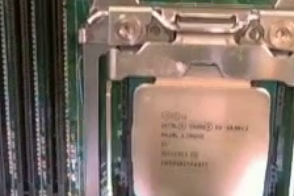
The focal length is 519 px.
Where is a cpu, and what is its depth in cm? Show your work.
Location: (202, 148)
Opposite edges: (131, 141), (269, 146)
Span in the image = sqrt((269 - 131)^2 + (146 - 141)^2) = 138 px
True span ≈ 4.3 cm
Distance from the camera = focal length * true span / span in the image = 519 * 4.3 / 138 = 16.2 cm
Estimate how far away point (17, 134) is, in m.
0.171
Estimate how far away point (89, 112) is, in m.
0.168
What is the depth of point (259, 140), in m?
0.161
